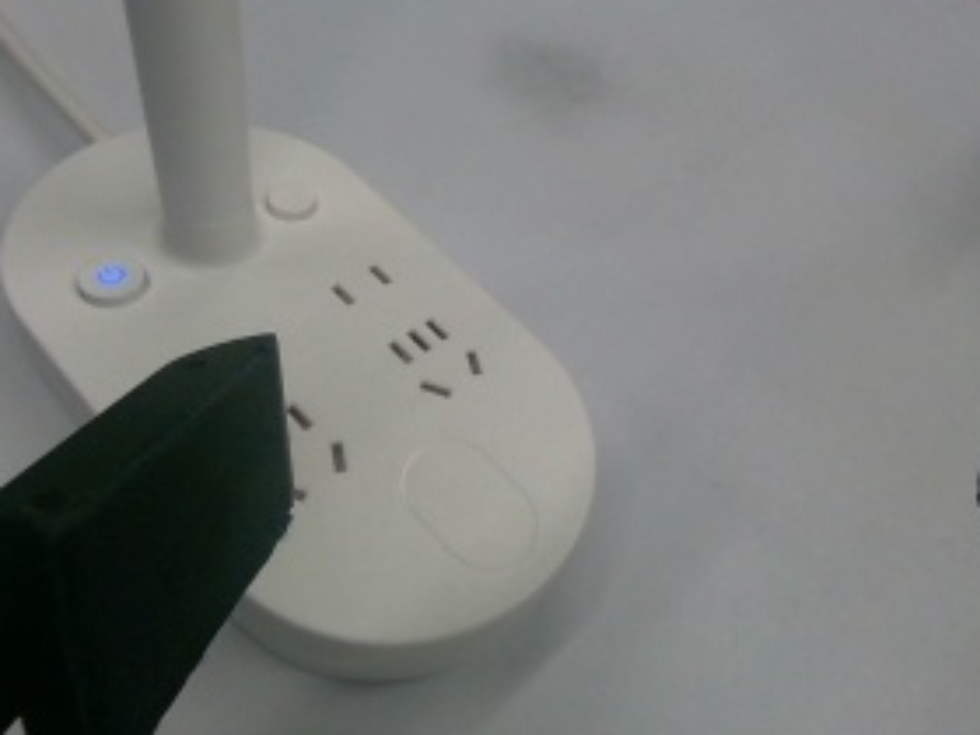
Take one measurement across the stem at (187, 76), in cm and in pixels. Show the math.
Actual size ≈ 2.1 cm
Opposite edges: (142, 80), (243, 73)
Apparent size = √((243 − 142)² + (80 − 73)²) = 101 px
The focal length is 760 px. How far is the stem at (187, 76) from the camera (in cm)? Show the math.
Depth = focal length × actual size ÷ apparent size = 760 × 2.1 ÷ 101 = 15.8 cm
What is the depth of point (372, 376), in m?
0.194
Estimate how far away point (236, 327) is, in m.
0.192
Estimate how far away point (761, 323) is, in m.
0.287
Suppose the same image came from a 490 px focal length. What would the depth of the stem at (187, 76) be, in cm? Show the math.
Depth = focal length × actual size ÷ apparent size = 490 × 2.1 ÷ 101 = 10.2 cm
